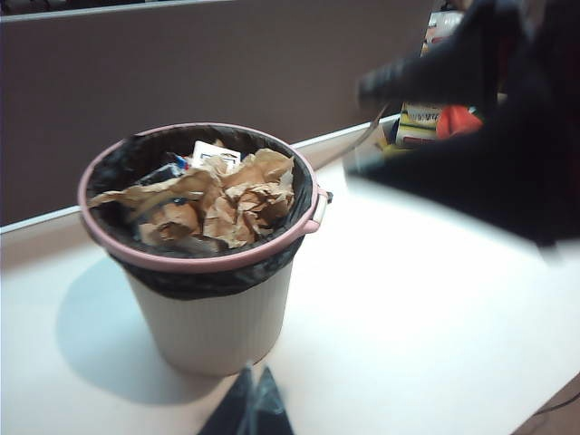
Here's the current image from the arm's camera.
**Question:** Planning a pinch grasp on the trash can: how wide is it, in centimetres?
**Answer:** Roughly 23.8 cm.

